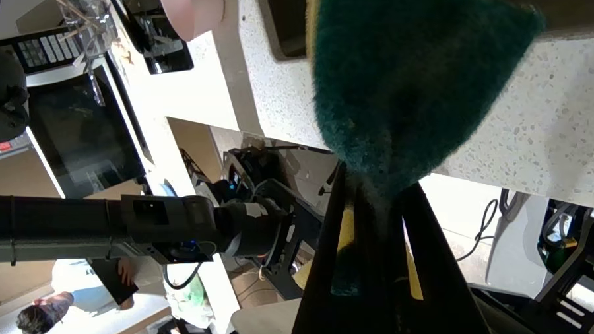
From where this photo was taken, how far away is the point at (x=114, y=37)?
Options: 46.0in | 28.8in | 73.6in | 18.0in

46.0in

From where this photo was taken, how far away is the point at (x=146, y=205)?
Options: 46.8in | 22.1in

22.1in

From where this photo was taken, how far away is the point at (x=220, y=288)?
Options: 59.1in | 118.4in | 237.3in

59.1in

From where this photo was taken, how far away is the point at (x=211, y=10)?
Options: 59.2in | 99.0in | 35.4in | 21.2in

21.2in

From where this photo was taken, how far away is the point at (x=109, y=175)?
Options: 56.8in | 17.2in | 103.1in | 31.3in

56.8in

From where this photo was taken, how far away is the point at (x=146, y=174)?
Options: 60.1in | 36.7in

60.1in

